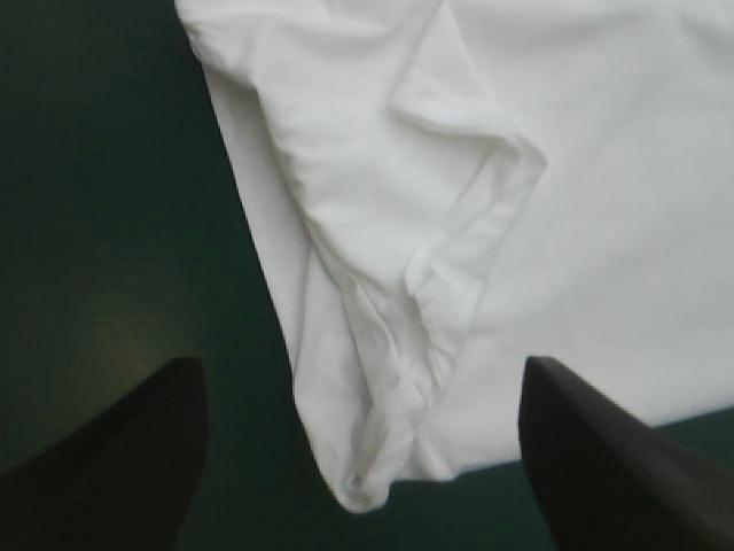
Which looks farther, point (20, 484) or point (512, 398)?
point (512, 398)

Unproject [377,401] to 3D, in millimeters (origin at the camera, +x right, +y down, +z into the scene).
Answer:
(8, 78, 286)

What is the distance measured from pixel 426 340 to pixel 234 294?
9.9cm

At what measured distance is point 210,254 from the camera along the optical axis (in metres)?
0.286

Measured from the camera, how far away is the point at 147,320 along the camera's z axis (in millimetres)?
285

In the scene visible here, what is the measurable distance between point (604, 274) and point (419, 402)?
113 millimetres

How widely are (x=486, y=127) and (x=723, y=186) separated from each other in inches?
4.79

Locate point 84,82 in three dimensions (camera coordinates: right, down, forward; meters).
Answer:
(-0.139, -0.082, 0.286)

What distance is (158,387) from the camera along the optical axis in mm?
100

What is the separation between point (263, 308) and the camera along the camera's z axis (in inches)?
11.26

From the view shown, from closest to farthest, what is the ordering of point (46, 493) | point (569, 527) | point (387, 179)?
point (46, 493), point (569, 527), point (387, 179)

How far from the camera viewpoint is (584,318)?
0.942 ft

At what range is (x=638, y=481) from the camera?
7.4cm

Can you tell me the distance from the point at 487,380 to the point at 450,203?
0.299ft

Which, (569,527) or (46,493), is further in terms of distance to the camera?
(569,527)

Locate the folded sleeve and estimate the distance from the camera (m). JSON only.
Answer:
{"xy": [459, 263], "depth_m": 0.286}

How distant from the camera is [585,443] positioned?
0.090 m

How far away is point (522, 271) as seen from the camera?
28.6 cm
